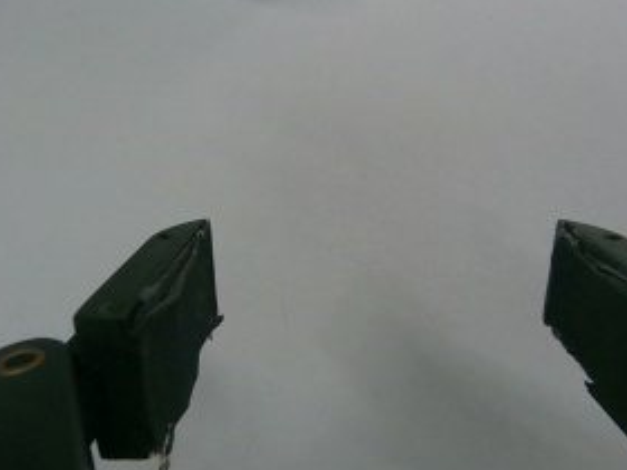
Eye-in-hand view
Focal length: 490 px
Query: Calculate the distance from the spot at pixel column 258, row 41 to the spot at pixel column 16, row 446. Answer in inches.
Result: roughly 7.3in
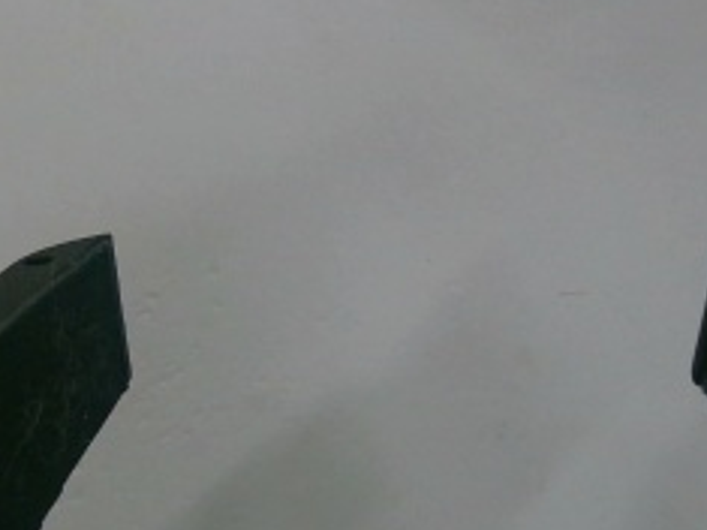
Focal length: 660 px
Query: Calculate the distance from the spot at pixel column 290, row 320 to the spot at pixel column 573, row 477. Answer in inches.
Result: roughly 3.0in
